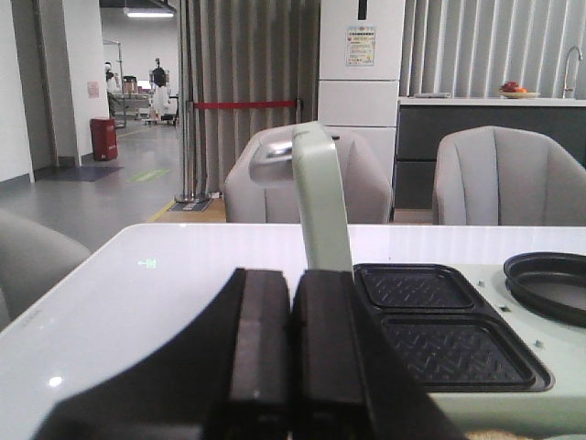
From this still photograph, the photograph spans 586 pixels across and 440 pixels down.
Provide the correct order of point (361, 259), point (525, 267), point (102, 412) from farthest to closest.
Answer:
point (361, 259), point (525, 267), point (102, 412)

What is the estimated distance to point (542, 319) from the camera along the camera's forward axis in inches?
17.70

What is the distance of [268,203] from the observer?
4.515 ft

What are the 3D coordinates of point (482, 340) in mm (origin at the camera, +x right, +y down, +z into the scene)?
(176, 131, 421)

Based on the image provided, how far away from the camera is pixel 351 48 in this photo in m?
3.254

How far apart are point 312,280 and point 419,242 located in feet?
2.540

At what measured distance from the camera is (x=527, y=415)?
0.346 m

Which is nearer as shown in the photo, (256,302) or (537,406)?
(256,302)

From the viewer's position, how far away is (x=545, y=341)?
411 mm

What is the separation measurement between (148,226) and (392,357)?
0.897 m

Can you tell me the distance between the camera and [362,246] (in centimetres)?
82.0

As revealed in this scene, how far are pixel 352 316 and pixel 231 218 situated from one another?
4.025ft

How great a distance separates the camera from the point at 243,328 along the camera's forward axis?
88 millimetres

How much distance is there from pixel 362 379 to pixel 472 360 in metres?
0.364

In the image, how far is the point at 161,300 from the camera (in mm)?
614

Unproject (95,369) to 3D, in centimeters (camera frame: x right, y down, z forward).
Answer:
(-20.3, 17.4, 46.4)

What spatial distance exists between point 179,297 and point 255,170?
0.328 metres

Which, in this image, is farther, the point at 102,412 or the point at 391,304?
the point at 391,304

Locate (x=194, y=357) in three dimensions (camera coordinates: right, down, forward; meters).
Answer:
(-0.017, 0.026, 0.076)

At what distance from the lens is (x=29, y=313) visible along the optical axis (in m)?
0.574

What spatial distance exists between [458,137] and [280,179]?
1.169 m

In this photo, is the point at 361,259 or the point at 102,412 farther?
the point at 361,259

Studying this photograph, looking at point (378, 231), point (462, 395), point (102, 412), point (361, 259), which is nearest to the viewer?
point (102, 412)
